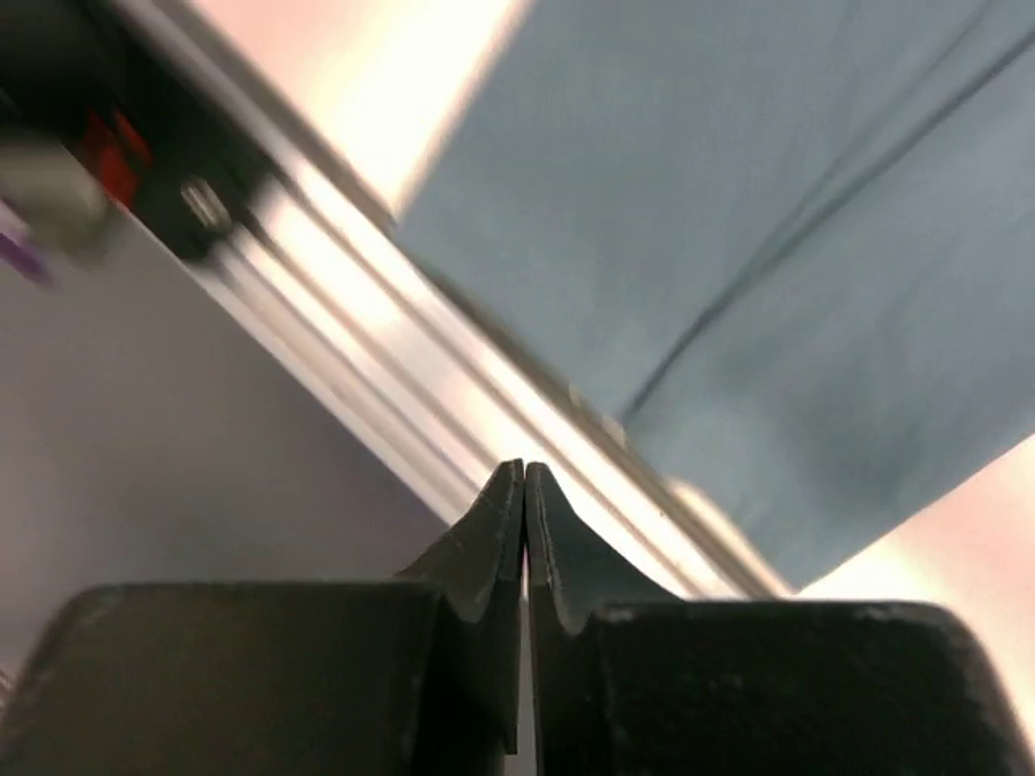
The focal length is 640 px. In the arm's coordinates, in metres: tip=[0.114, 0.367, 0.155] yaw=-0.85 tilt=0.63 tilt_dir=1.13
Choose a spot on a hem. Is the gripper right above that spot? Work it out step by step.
Hem: pixel (558, 351)
Where the gripper would land: (619, 343)
Offset right in the picture ≈ -0.027 m
Offset up in the picture ≈ -0.005 m
Picture right, in the arm's axes = (cos(yaw), sin(yaw)) = (cos(-0.85), sin(-0.85)) = (0.660, -0.751)
Picture up, in the arm's axes = (-sin(yaw), cos(yaw)) = (0.751, 0.660)
Move = offset right × picture right + offset up × picture up = -0.027 × (0.660, -0.751) + (-0.005) × (0.751, 0.660) = (-0.022, 0.017) m
New position = tip + move = (0.114, 0.367) + (-0.022, 0.017) = (0.092, 0.384) m
Distance to move = √((-0.022)² + 0.017²) = 0.028 m
Lined up (within 0.02 m)? 0.028 ≥ 0.02, so no
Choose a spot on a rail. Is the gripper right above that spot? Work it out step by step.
Rail: pixel (469, 404)
Where the gripper would land: (619, 343)
Offset right in the picture ≈ -0.072 m
Offset up in the picture ≈ -0.035 m
Picture right, in the arm's axes = (cos(yaw), sin(yaw)) = (cos(-0.85), sin(-0.85)) = (0.660, -0.751)
Picture up, in the arm's axes = (-sin(yaw), cos(yaw)) = (0.751, 0.660)
Move = offset right × picture right + offset up × picture up = -0.072 × (0.660, -0.751) + (-0.035) × (0.751, 0.660) = (-0.074, 0.031) m
New position = tip + move = (0.114, 0.367) + (-0.074, 0.031) = (0.040, 0.398) m
Distance to move = √((-0.074)² + 0.031²) = 0.080 m
Lined up (within 0.02 m)? 0.080 ≥ 0.02, so no
